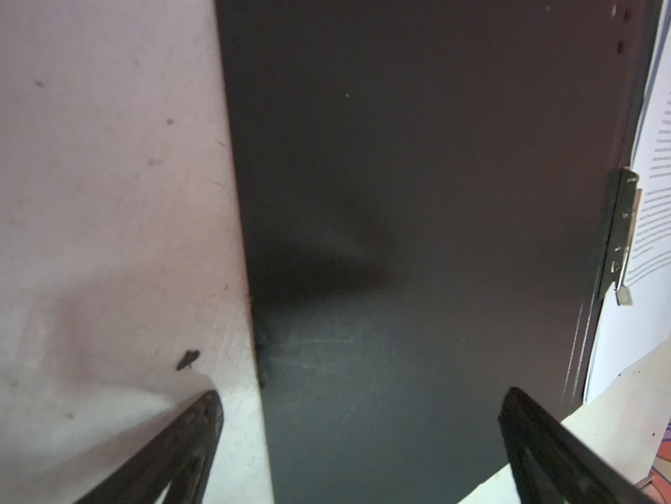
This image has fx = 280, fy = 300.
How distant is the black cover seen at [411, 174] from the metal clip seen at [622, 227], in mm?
approx 224mm
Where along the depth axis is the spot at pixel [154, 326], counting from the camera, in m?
The depth is 0.086m.
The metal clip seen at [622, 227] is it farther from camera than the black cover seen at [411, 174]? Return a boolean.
true
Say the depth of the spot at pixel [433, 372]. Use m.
I'd estimate 0.143m.
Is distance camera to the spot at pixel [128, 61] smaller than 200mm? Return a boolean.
true
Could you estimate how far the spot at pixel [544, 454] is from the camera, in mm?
About 70mm.
